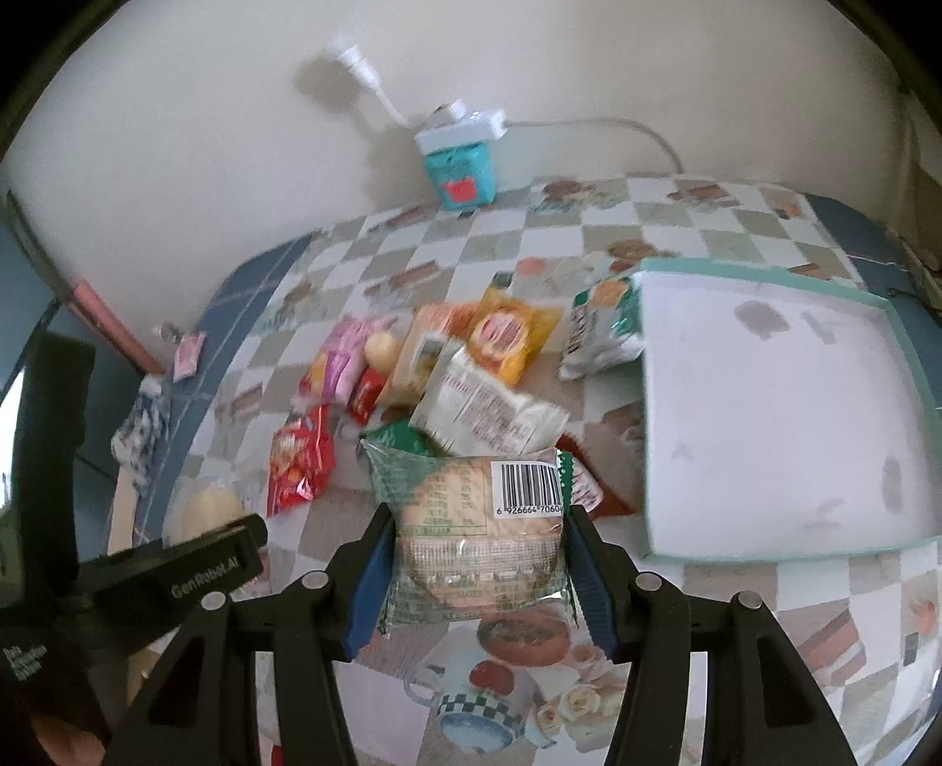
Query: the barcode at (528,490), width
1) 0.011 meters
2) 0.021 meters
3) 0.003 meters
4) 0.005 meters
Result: 2)
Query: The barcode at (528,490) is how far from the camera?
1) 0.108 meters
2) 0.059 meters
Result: 1)
